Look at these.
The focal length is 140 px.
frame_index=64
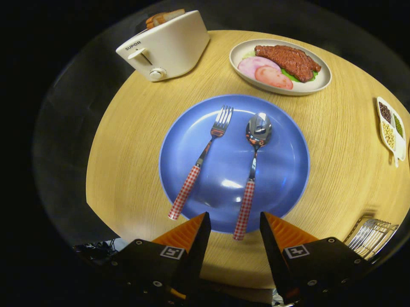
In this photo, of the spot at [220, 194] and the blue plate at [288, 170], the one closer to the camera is the blue plate at [288, 170].
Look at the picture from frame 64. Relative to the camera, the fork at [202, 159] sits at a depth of 192 mm.
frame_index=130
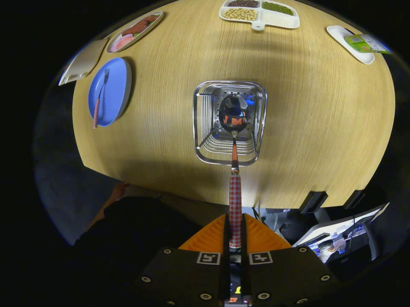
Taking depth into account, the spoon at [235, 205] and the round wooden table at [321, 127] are 216 mm apart.
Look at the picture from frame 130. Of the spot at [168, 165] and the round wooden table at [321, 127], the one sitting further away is the spot at [168, 165].
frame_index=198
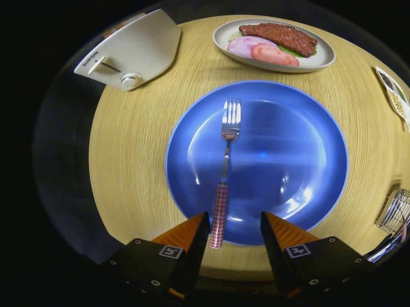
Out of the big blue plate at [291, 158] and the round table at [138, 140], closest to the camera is the big blue plate.
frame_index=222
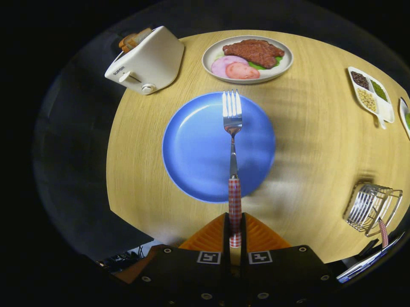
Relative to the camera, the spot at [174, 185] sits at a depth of 296 mm.
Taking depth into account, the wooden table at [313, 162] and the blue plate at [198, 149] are 215 mm apart.
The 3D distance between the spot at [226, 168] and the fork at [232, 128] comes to 106 mm.
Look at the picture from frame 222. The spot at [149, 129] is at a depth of 332 mm.
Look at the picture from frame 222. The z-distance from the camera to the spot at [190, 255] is 63 mm.
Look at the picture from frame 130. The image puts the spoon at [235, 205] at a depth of 126 mm.
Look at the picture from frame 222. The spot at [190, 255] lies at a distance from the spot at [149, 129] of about 328 mm.
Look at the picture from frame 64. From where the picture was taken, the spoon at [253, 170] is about 183 mm away.
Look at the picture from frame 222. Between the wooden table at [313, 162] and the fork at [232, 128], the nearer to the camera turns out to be the fork.
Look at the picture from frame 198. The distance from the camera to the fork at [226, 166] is 160 mm.
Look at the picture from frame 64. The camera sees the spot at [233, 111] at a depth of 205 mm.
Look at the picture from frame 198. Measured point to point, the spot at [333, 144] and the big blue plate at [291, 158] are 56 mm apart.
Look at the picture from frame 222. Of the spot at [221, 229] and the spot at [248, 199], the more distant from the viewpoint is the spot at [248, 199].
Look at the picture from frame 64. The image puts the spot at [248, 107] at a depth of 195 mm.
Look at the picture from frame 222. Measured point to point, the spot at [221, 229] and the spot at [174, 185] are 209 mm apart.
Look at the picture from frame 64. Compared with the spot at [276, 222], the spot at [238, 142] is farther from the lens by 96 mm.
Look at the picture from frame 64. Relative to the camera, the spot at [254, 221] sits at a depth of 159 mm.
